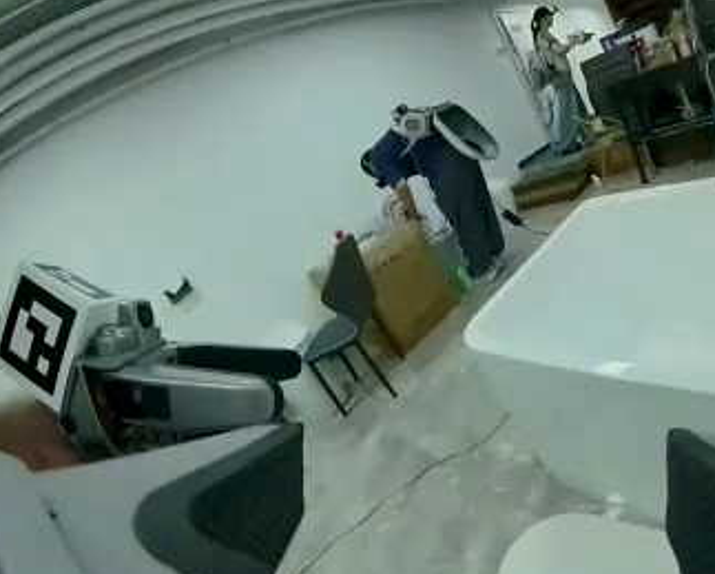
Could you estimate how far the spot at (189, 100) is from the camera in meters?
2.24 meters
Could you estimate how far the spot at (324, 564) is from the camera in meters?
1.07 meters
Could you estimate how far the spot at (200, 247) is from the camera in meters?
2.31 meters
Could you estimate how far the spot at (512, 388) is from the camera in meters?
0.64 meters
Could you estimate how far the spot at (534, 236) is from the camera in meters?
2.31 meters
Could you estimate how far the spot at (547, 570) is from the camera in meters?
0.60 meters
